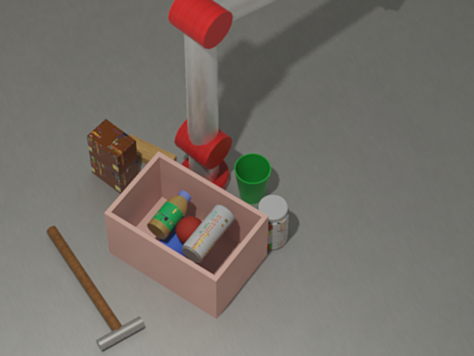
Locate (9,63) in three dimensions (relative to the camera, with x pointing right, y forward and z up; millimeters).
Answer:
(-565, 3696, 285)

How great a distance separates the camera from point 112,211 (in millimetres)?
3267

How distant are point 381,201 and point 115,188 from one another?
2.048 feet

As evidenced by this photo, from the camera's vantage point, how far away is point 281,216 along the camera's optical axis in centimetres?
329.9

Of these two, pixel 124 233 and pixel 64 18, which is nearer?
pixel 124 233

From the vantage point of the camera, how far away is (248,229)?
333.4 cm

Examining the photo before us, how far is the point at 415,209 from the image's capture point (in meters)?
3.467

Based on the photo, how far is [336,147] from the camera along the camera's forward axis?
140.21 inches

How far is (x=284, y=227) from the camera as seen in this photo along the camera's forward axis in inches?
131.37

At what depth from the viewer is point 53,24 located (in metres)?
3.765

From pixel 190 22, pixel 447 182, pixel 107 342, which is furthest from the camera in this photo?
pixel 447 182

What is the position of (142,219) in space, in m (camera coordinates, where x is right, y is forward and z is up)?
(-0.219, 3.443, -0.095)

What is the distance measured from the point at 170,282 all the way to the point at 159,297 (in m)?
0.051

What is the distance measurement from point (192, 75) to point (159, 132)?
483 millimetres

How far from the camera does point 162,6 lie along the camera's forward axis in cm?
380.0

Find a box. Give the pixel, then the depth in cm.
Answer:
(112,156), 336.5 cm

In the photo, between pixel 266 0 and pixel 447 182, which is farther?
pixel 447 182

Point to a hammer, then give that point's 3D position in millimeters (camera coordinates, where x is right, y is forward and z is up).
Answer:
(95, 296), at (-314, 3307, -263)

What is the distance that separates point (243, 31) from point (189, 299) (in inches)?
30.99
